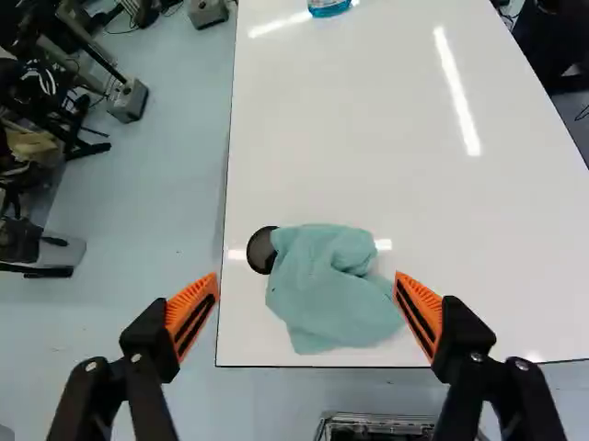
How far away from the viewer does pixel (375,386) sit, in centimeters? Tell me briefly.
The depth of pixel (375,386) is 90 centimeters.
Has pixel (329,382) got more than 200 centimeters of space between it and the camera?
No.
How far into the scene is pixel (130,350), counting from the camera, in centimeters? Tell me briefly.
Pixel (130,350) is at a depth of 10 centimeters.
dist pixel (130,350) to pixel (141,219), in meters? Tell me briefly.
The estimated distance from pixel (141,219) to pixel (130,350) is 1.78 meters.
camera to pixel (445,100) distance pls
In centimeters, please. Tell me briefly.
Pixel (445,100) lies at roughly 39 centimeters from the camera.
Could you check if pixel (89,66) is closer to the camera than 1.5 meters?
No.
